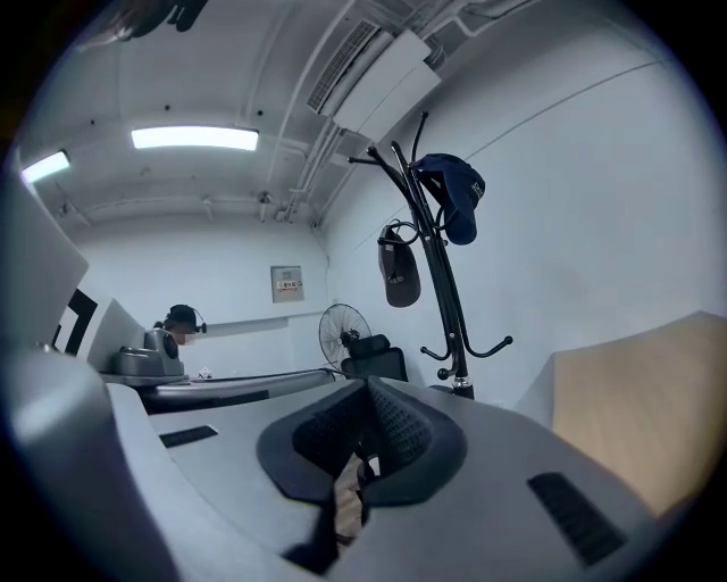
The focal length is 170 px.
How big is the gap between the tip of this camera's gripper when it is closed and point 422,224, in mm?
444

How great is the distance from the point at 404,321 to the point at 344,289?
3.859ft

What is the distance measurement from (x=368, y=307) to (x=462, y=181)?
1.867 m

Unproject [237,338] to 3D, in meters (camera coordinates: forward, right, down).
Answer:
(2.066, -1.805, 0.624)

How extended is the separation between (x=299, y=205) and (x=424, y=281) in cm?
238.1

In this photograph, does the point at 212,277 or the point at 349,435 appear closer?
the point at 349,435

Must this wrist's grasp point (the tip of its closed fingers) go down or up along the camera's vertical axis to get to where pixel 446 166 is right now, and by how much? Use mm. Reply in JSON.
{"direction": "up", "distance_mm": 353}

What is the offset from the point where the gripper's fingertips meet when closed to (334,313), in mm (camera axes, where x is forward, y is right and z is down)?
(1994, -379, 185)

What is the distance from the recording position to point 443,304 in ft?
1.361

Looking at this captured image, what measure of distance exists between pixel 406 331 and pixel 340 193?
7.512 ft

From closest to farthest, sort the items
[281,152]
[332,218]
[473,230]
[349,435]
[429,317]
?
[349,435] → [473,230] → [429,317] → [281,152] → [332,218]

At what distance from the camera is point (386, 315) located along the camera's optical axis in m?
1.877

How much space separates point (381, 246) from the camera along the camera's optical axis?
24.37 inches

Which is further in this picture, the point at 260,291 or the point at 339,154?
the point at 260,291

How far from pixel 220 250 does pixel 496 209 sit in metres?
3.299

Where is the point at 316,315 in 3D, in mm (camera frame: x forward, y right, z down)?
(2745, -809, 352)

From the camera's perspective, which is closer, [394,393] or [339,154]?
[394,393]

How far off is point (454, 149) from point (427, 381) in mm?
2064

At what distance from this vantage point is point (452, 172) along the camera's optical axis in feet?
1.049

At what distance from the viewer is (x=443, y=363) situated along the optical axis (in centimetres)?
134.5

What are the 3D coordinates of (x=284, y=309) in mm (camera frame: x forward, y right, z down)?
(2487, -1245, 242)

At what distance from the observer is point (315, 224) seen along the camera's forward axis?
3.027m

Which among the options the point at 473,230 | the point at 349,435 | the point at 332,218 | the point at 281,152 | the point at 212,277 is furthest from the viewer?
the point at 332,218

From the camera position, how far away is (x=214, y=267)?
2.022m

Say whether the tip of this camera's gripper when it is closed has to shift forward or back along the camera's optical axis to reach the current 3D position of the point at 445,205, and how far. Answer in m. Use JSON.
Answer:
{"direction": "forward", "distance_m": 0.320}

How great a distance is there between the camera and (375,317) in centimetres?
203.7

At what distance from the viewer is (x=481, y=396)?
3.392 ft
